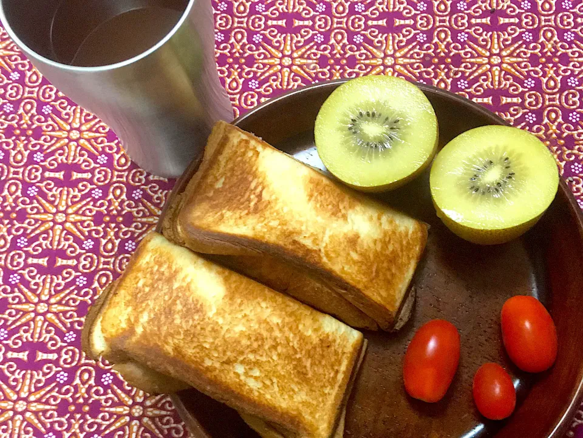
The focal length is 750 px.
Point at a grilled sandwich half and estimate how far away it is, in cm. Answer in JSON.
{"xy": [299, 231], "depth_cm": 31.5}
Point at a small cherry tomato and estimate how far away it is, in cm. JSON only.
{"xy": [432, 361], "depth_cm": 30.2}
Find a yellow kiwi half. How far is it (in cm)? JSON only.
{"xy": [492, 183], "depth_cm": 31.5}
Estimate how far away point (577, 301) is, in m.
0.310
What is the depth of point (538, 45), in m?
0.375
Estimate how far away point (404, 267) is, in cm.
32.2
